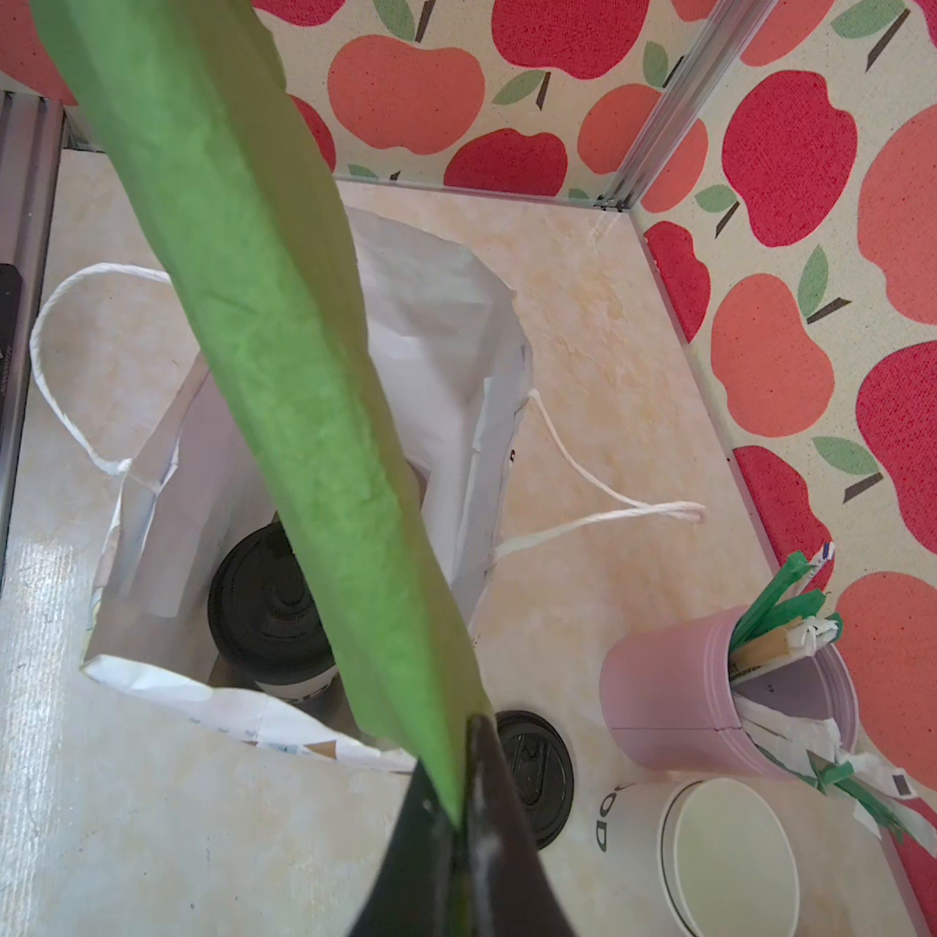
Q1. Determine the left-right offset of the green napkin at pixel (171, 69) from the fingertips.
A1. left 31 millimeters

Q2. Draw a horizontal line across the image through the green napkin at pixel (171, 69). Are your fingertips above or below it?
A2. below

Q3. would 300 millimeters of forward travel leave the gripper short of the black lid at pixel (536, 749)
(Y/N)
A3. N

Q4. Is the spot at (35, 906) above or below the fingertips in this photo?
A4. below

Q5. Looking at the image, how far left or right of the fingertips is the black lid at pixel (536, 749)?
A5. right 64 millimeters

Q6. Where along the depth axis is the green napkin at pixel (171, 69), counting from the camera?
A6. approx. 58 millimeters

